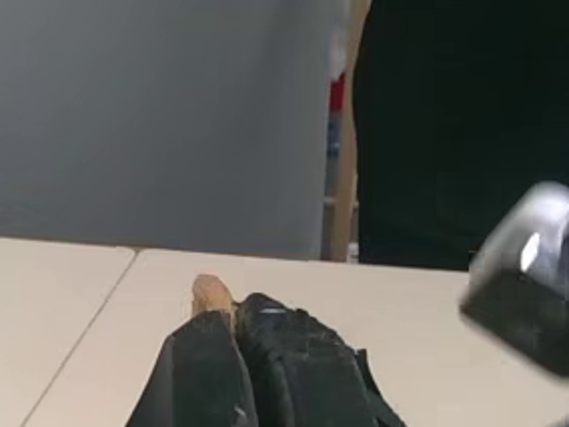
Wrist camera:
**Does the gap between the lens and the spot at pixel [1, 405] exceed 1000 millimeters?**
No

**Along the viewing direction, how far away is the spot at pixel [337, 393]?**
Approx. 7.0 centimeters

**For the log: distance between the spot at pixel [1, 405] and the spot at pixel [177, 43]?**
Approx. 60.9 centimeters

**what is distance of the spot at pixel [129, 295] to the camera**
Approx. 58.8 centimeters

